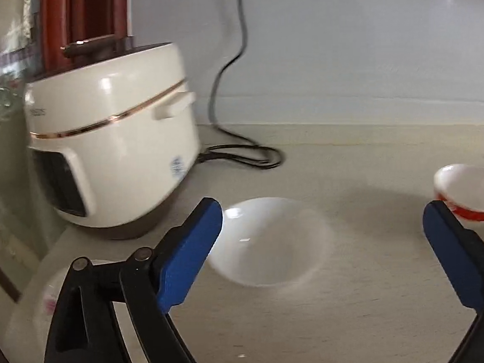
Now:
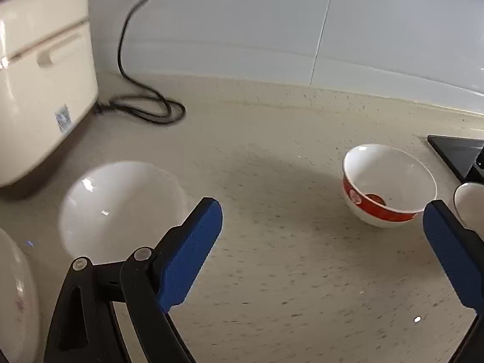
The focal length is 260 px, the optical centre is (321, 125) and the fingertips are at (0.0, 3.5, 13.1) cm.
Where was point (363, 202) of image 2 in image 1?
[456, 208]
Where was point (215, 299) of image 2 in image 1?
[348, 300]
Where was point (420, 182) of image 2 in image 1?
out of view
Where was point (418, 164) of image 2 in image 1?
out of view
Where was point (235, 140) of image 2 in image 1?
[336, 175]
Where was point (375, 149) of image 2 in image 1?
[456, 168]
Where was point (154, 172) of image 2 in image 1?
[288, 204]
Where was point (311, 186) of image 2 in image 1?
[409, 205]
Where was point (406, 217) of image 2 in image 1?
out of view
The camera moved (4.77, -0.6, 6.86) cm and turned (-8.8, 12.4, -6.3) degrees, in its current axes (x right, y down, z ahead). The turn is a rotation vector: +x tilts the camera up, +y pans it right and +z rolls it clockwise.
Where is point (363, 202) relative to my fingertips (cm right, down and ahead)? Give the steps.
In image 1: (456, 208)
Lens distortion: too large to triangulate
Depth ≈ 23.5 cm
Right of the camera ≈ 4.0 cm
Down from the camera ≈ 7.2 cm
Offset = (right, down, depth) − fingertips = (4.0, 7.2, 23.5) − (0.0, 3.5, 13.1) = (4.0, 3.7, 10.4) cm
Is that point where the fingertips would close? no
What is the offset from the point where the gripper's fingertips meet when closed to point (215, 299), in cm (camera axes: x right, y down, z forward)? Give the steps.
In image 1: (348, 300)
Lens distortion: too large to triangulate
Depth ≈ 16.3 cm
Right of the camera ≈ -8.6 cm
Down from the camera ≈ 14.0 cm
Offset = (right, down, depth) − fingertips = (-8.6, 14.0, 16.3) − (0.0, 3.5, 13.1) = (-8.6, 10.5, 3.2) cm
Is that point where the fingertips would close? no
